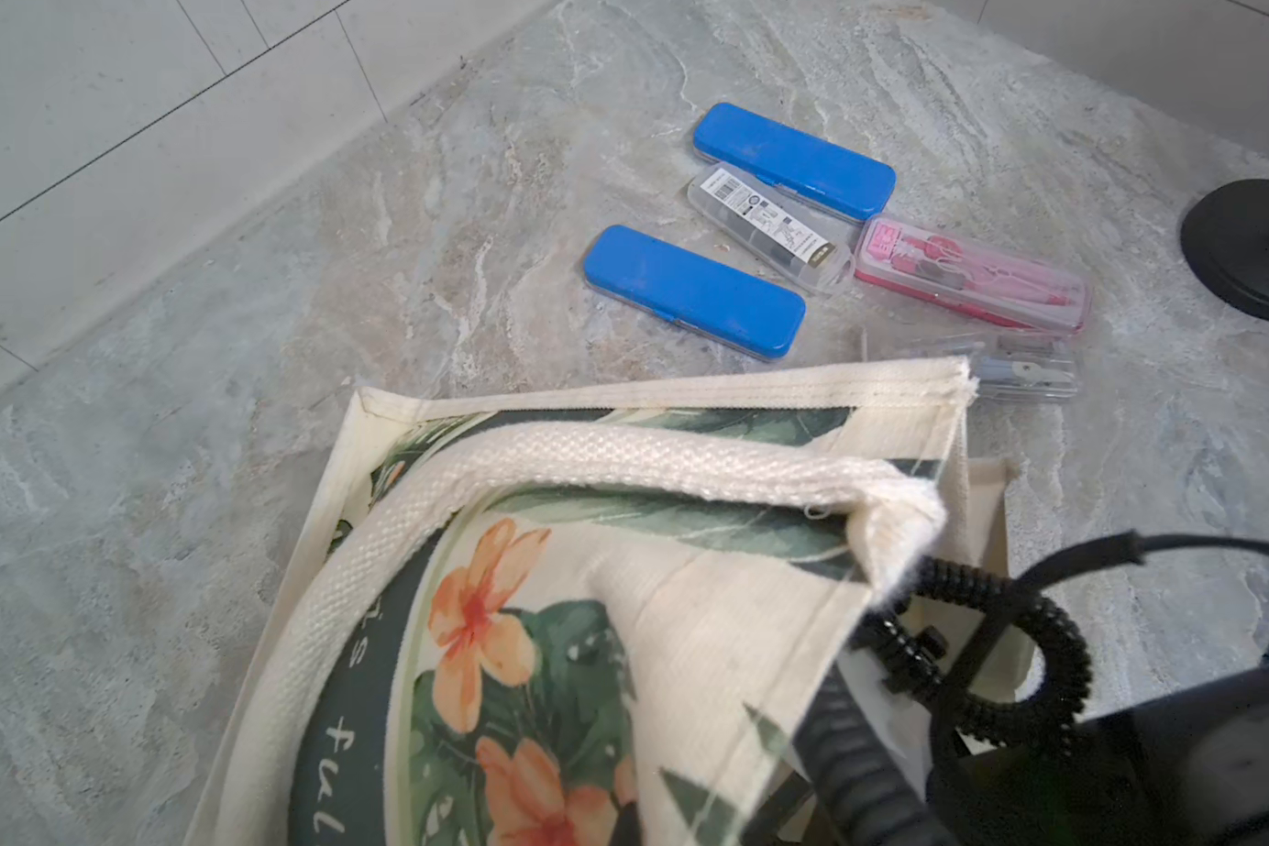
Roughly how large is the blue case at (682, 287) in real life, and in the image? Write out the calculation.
Actual size ≈ 16.1 cm
Edges: (588, 251), (796, 332)
Size in pixels = √((796 - 588)² + (332 - 251)²) = 223 px
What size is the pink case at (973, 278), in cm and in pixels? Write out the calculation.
Actual size ≈ 15.7 cm
Edges: (861, 244), (1087, 314)
Size in pixels = √((1087 - 861)² + (314 - 244)²) = 237 px
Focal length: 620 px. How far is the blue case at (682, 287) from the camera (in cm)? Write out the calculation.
Distance from the camera = focal length × actual size / size in pixels = 620 × 16.1 / 223 = 44.8 cm
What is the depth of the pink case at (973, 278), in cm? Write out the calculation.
Distance from the camera = focal length × actual size / size in pixels = 620 × 15.7 / 237 = 41.1 cm
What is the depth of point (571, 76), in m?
0.54
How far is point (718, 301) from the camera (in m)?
0.43
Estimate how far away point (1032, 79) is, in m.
0.52
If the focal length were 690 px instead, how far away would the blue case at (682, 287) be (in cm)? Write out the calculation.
Distance from the camera = focal length × actual size / size in pixels = 690 × 16.1 / 223 = 49.8 cm
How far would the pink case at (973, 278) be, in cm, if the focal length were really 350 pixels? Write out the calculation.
Distance from the camera = focal length × actual size / size in pixels = 350 × 15.7 / 237 = 23.2 cm
